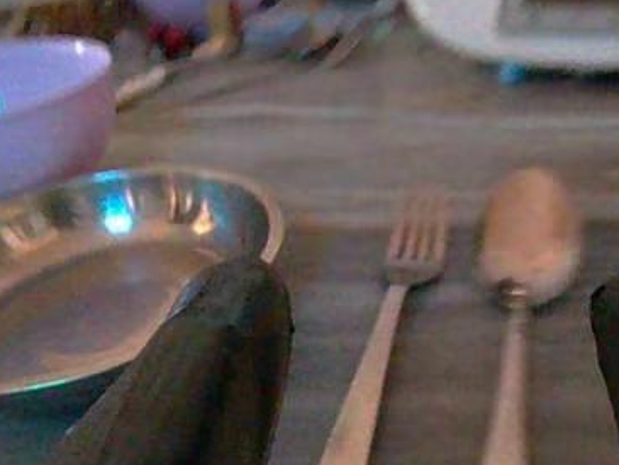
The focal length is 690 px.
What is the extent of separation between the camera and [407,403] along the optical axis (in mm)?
198

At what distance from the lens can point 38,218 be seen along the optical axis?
0.948ft

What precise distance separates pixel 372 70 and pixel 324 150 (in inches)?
4.71

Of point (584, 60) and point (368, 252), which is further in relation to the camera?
point (584, 60)

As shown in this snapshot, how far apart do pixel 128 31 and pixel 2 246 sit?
37.1cm

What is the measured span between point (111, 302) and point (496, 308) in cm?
14.0

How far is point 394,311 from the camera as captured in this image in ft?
0.76

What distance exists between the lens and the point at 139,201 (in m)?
0.29

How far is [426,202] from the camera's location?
0.30 m

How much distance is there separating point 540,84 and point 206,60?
0.25 metres

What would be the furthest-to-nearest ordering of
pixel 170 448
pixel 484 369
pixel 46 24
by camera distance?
1. pixel 46 24
2. pixel 484 369
3. pixel 170 448

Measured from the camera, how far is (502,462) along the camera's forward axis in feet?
0.56

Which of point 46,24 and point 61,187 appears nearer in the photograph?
point 61,187

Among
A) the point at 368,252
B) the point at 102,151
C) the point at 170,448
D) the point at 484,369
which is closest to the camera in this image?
the point at 170,448

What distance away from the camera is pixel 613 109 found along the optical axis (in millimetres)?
366

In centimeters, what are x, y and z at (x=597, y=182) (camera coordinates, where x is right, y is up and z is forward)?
(13.1, 2.3, 30.0)

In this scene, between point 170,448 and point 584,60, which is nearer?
point 170,448

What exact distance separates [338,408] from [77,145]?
184 mm

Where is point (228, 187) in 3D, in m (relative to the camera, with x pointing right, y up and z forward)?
(-0.030, 0.017, 0.270)

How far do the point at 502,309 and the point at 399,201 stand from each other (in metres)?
0.09

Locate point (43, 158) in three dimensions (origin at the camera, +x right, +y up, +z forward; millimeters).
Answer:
(-110, 31, 303)

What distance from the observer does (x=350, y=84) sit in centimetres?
44.5

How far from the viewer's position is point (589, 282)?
0.774 ft
